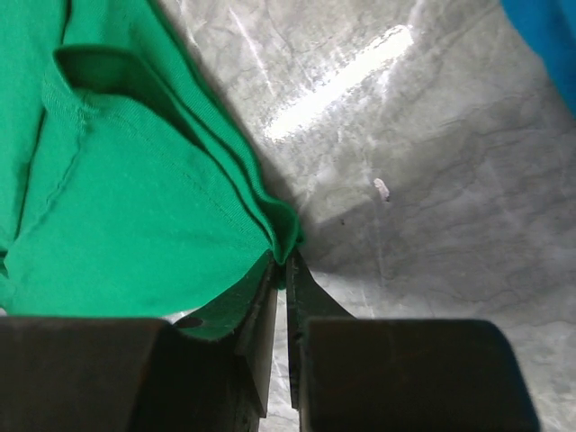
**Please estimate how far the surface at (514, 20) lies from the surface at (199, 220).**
13.9 centimeters.

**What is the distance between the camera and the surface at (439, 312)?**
12.5 centimeters.

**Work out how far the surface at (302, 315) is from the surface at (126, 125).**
12.8 centimeters.

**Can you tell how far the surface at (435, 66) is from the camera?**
8.8 centimeters.

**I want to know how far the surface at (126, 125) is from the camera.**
16.0 centimeters.

